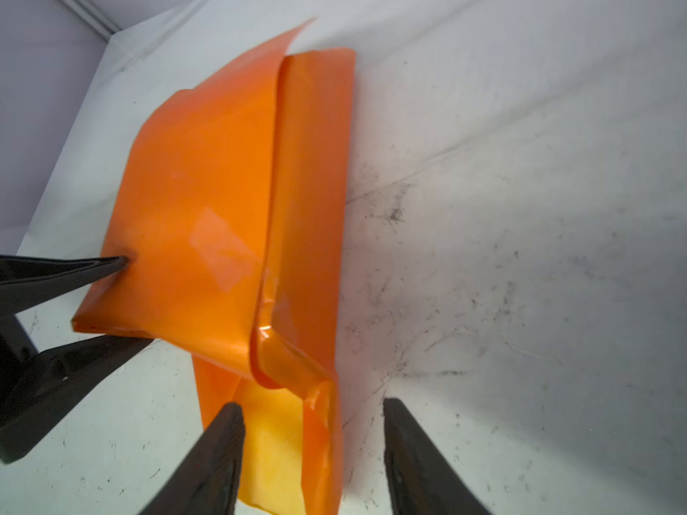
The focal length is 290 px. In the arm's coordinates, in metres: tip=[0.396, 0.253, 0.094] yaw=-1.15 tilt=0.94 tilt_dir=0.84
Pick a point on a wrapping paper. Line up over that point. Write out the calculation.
Wrapping paper: at (205, 213)
Spot straight below the gripper: (377, 399)
Gap right in the picture ~ -0.056 m
Gap up in the picture ~ 0.080 m
Picture right, in the arm's axes = (cos(yaw), sin(yaw)) = (cos(-1.15), sin(-1.15)) = (0.408, -0.913)
Picture up, in the arm's axes = (-sin(yaw), cos(yaw)) = (0.913, 0.408)
Move = gap right * picture right + gap up * picture up = -0.056 * (0.408, -0.913) + 0.080 * (0.913, 0.408) = (0.050, 0.084) m
Target = tip + move = (0.396, 0.253) + (0.050, 0.084) = (0.446, 0.337) m
Length of the move = sqrt(0.050**2 + 0.084**2) = 0.098 m
Lined up already (within 0.02 m)? 0.098 >= 0.02, so no
